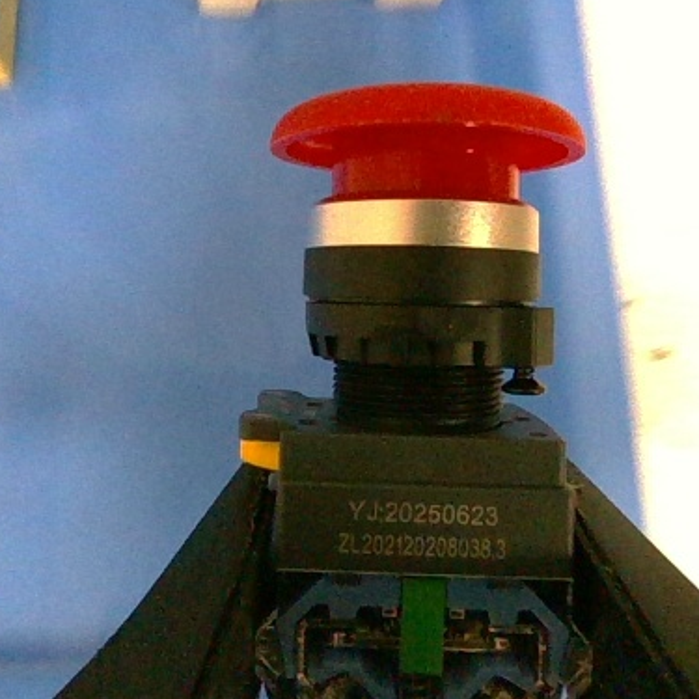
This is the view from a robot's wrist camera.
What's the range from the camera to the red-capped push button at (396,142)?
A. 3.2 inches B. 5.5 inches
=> A. 3.2 inches
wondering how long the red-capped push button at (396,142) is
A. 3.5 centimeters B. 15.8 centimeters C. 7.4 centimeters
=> A. 3.5 centimeters
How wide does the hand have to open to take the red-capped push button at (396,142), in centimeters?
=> 1.2 centimeters
